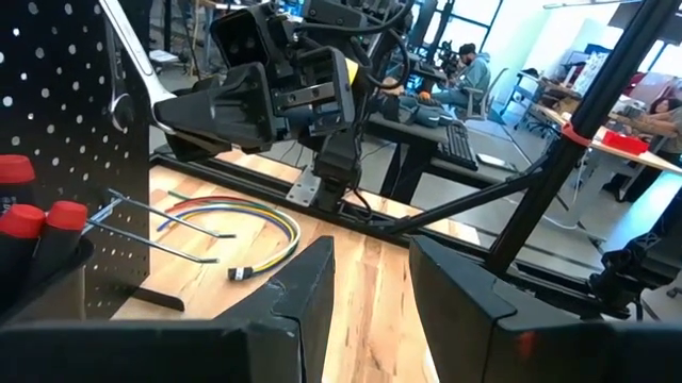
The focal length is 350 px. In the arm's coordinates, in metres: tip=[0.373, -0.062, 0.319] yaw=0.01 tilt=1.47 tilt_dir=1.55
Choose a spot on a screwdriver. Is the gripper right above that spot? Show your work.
Screwdriver: pixel (17, 175)
Where the gripper would land: below the image
Offset right in the image ≈ -0.152 m
Offset up in the image ≈ 0.052 m
Image right, in the arm's axes = (cos(yaw), sin(yaw)) = (cos(0.01), sin(0.01)) = (1.000, 0.010)
Image up, in the arm's axes = (-sin(yaw), cos(yaw)) = (-0.010, 1.000)
Move = offset right × image right + offset up × image up = -0.152 × (1.000, 0.010) + 0.052 × (-0.010, 1.000) = (-0.153, 0.050) m
Target = tip + move = (0.373, -0.062) + (-0.153, 0.050) = (0.220, -0.012) m
Length of the move = √((-0.153)² + 0.050²) = 0.161 m
Lined up (within 0.02 m)? 0.161 ≥ 0.02, so no
